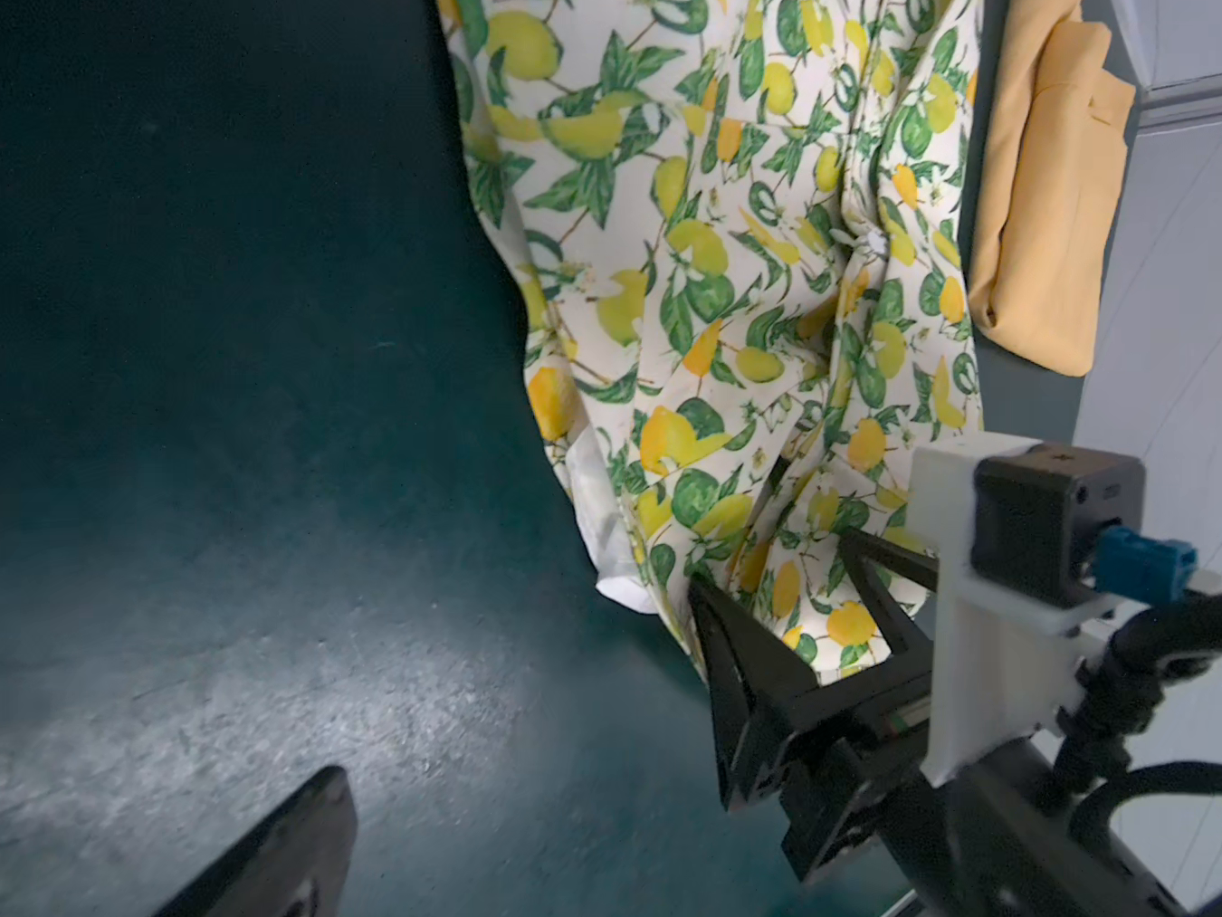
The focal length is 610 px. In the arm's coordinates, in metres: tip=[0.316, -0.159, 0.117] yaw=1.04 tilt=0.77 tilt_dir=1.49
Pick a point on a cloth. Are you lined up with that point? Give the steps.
Cloth: at (715, 98)
Going straight down, the gripper lands at: (390, 608)
Gap right in the picture ≈ 0.110 m
Gap up in the picture ≈ 0.147 m
Picture right, in the arm's axes = (cos(yaw), sin(yaw)) = (cos(1.04), sin(1.04)) = (0.506, 0.862)
Picture up, in the arm's axes = (-sin(yaw), cos(yaw)) = (-0.862, 0.506)
Move = gap right * picture right + gap up * picture up = 0.110 * (0.506, 0.862) + 0.147 * (-0.862, 0.506) = (-0.071, 0.169) m
New position = tip + move = (0.316, -0.159) + (-0.071, 0.169) = (0.245, 0.010) m
Length of the move = sqrt((-0.071)^2 + 0.169^2) = 0.183 m
Lined up (within 0.02 m)? 0.183 >= 0.02, so no
